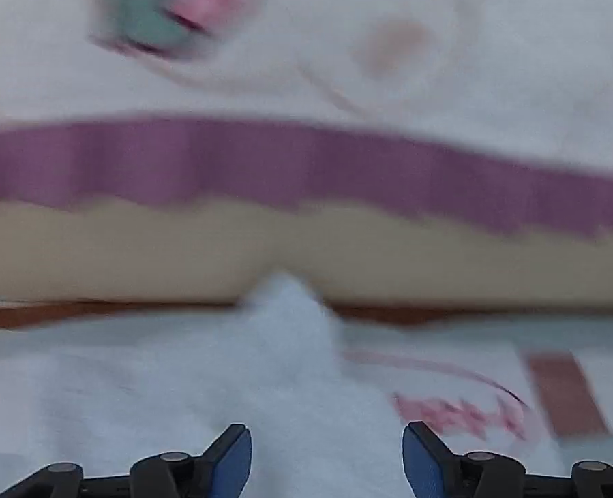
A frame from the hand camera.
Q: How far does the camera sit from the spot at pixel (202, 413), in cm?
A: 24.4
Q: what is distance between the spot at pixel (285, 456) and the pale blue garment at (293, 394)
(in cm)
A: 3.8
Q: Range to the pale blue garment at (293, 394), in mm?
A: 259
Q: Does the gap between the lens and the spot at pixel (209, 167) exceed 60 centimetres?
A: no
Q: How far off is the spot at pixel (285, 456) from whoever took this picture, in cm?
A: 22.8
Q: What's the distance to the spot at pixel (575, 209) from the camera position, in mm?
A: 258
